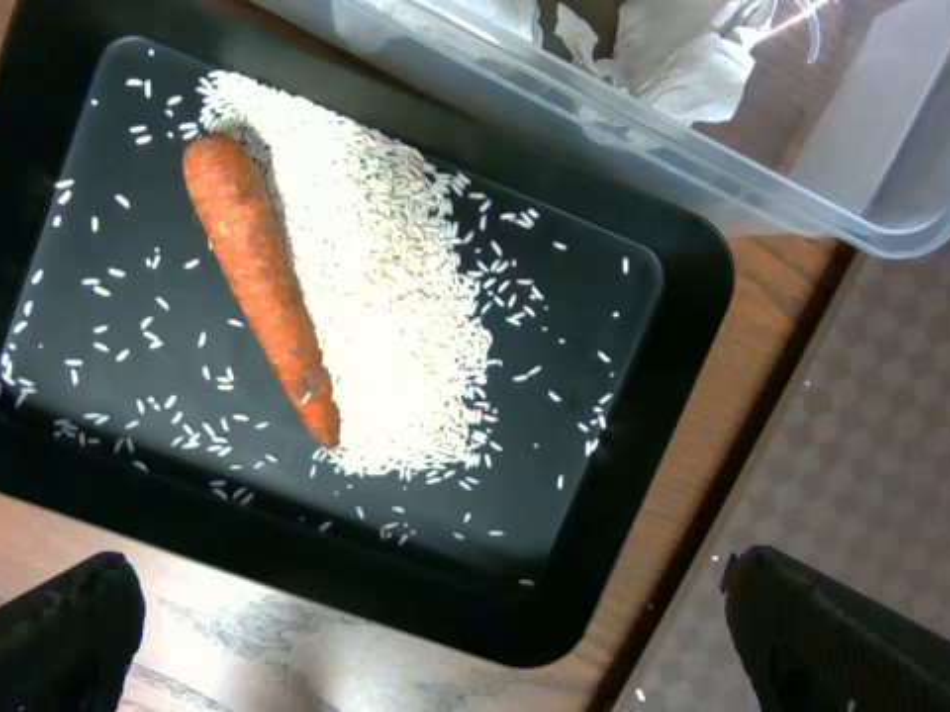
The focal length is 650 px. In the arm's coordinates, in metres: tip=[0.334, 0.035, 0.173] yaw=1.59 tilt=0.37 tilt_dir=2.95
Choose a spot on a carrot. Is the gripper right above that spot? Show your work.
Carrot: pixel (222, 177)
Spot straight below the gripper: (391, 398)
Gap right in the picture ~ -0.063 m
Gap up in the picture ~ 0.086 m
Picture right, in the arm's axes = (cos(yaw), sin(yaw)) = (cos(1.59), sin(1.59)) = (-0.019, 1.000)
Picture up, in the arm's axes = (-sin(yaw), cos(yaw)) = (-1.000, -0.019)
Move = gap right * picture right + gap up * picture up = -0.063 * (-0.019, 1.000) + 0.086 * (-1.000, -0.019) = (-0.085, -0.065) m
New position = tip + move = (0.334, 0.035) + (-0.085, -0.065) = (0.249, -0.030) m
Distance to move = sqrt((-0.085)**2 + (-0.065)**2) = 0.107 m
Lined up (within 0.02 m)? 0.107 >= 0.02, so no
